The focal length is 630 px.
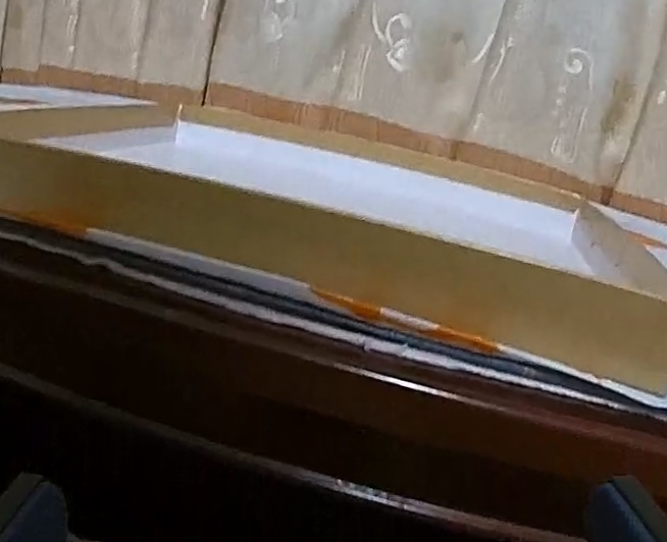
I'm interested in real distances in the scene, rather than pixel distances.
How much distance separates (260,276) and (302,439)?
50mm

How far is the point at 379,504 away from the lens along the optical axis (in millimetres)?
183

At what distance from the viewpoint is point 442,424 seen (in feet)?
0.55

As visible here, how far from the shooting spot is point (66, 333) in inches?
7.26

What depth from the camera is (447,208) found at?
397mm

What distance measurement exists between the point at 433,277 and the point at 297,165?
267mm

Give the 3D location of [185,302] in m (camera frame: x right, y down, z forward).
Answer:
(-0.044, 0.009, 0.180)

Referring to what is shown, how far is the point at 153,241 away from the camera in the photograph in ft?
0.63

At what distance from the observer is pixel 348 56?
0.70 meters

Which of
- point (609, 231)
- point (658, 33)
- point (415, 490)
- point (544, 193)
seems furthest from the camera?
point (658, 33)

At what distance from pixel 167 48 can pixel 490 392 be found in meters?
0.70

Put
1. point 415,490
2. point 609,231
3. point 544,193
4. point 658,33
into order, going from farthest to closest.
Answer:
point 658,33 → point 544,193 → point 609,231 → point 415,490

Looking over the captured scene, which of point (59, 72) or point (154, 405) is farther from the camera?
point (59, 72)

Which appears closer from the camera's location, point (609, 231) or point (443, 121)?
point (609, 231)

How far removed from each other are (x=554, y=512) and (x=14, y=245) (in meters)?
0.19

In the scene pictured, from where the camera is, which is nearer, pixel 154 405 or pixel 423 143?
pixel 154 405

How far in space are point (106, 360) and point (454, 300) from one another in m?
0.11

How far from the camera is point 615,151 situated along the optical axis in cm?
67.2

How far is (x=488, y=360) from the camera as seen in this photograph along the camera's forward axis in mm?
172

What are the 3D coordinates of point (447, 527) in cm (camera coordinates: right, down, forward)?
(3.5, 7.8, 17.9)

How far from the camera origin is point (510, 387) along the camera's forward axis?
0.17 meters

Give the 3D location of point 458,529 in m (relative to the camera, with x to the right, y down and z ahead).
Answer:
(0.039, 0.079, 0.178)

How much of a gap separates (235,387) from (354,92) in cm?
59.3
